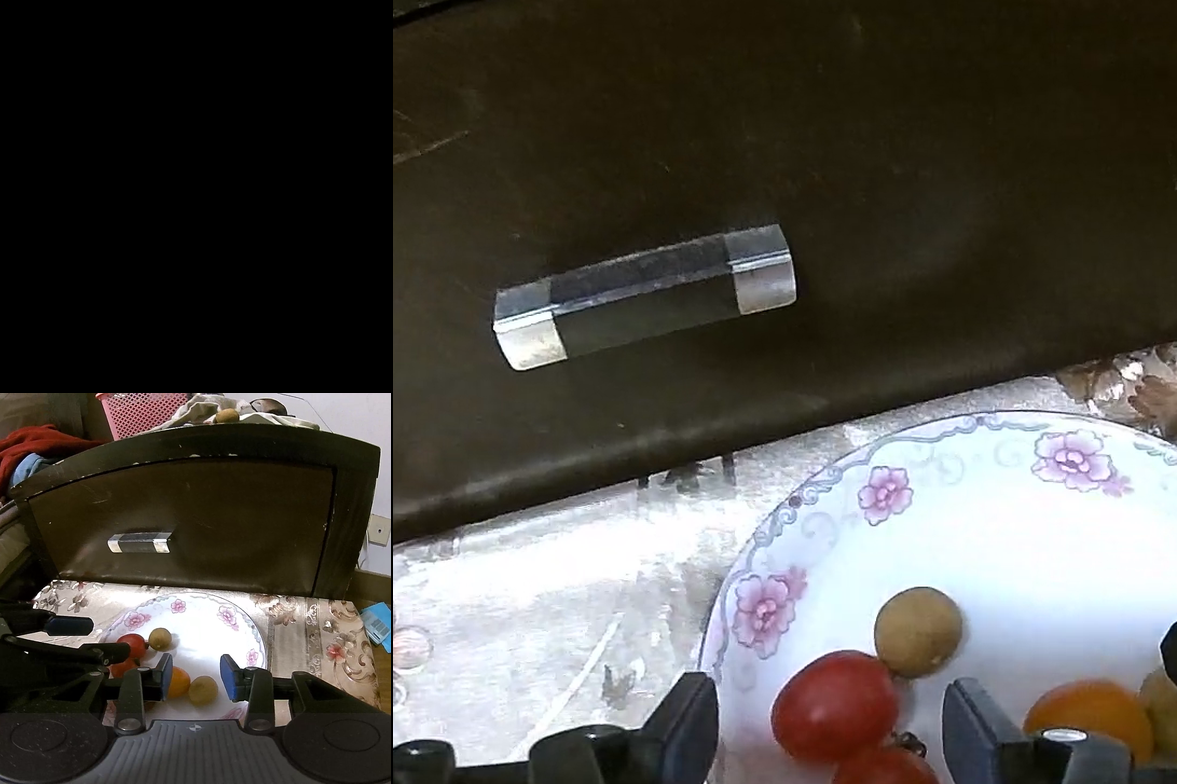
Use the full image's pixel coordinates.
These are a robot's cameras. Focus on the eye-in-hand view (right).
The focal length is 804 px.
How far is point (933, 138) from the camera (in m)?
0.224
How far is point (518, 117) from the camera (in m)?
0.187
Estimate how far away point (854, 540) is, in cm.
25.1
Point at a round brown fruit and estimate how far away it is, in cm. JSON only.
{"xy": [917, 629], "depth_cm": 21.8}
